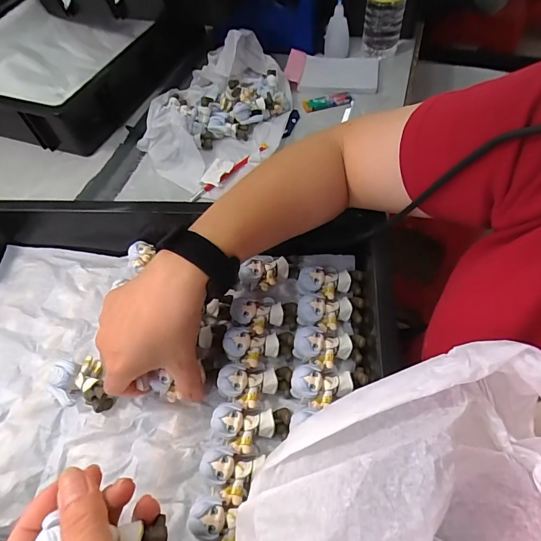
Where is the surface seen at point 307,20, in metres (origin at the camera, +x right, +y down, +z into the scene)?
(0.056, -0.381, 0.586)

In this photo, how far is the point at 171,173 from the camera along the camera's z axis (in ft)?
1.77

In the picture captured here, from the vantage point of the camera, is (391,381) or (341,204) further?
(341,204)

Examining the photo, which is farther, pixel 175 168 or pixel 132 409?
pixel 175 168

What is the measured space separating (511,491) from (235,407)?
0.19 meters

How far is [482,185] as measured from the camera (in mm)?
245

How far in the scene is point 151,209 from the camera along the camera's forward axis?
1.313 feet

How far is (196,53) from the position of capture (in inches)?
24.62

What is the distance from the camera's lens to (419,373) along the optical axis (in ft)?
0.65

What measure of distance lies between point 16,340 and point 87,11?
0.53m

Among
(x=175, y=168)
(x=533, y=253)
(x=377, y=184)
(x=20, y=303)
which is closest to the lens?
(x=533, y=253)

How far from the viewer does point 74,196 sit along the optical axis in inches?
21.62

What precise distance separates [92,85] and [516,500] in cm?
61.8

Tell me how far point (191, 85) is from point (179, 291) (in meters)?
0.46

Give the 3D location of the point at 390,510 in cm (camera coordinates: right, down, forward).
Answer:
(5.3, 10.6, 16.9)

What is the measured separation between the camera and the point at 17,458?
317 mm

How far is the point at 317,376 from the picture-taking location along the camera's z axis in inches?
12.58

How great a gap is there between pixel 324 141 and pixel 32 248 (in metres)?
0.35

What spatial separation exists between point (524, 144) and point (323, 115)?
39.3 cm

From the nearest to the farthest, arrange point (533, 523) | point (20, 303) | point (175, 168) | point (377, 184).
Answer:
point (533, 523) → point (377, 184) → point (20, 303) → point (175, 168)

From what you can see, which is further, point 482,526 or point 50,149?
point 50,149

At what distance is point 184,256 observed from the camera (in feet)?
0.90

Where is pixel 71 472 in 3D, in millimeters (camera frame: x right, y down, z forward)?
(-99, 101, 192)
